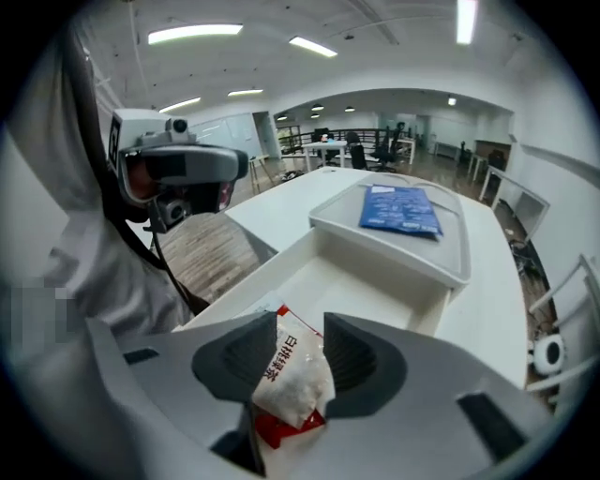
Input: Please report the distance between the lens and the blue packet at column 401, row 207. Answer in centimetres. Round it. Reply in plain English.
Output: 16cm from the camera.
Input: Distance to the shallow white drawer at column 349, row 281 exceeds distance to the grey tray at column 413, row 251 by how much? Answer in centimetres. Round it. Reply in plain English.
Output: Roughly 5cm farther from the camera.
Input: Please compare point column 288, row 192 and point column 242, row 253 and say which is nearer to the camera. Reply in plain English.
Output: Looks like point column 288, row 192.
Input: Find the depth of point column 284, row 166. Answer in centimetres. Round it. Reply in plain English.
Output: I'd say 422cm.
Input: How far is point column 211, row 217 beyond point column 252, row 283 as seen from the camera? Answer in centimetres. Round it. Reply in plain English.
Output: Close to 210cm.
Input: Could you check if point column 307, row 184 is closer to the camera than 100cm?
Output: Yes.
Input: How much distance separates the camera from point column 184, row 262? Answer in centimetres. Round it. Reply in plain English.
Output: That's 143cm.
